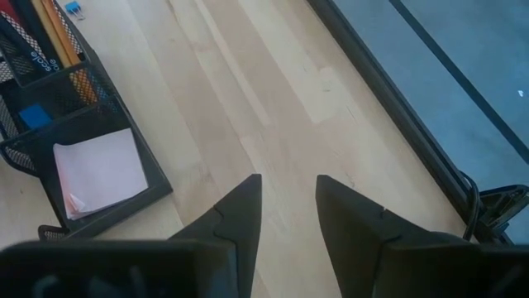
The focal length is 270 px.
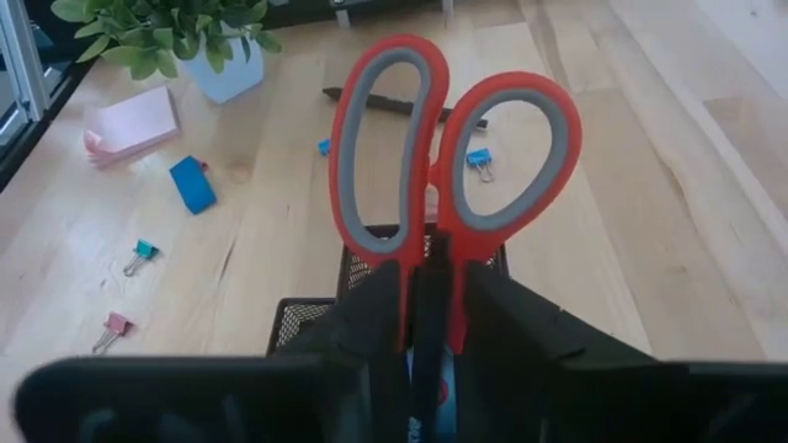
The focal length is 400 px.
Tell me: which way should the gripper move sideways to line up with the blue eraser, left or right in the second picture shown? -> left
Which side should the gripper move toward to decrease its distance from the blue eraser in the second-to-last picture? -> left
